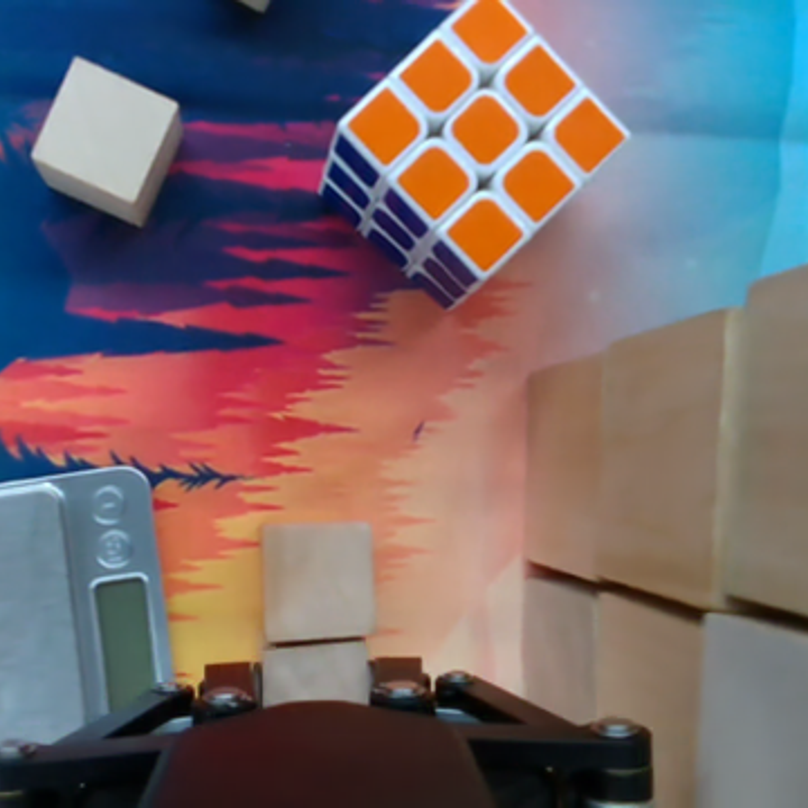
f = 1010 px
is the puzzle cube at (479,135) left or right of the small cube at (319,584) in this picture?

right

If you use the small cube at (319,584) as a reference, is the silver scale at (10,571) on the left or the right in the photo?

left

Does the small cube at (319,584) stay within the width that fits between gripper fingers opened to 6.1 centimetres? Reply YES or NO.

YES.

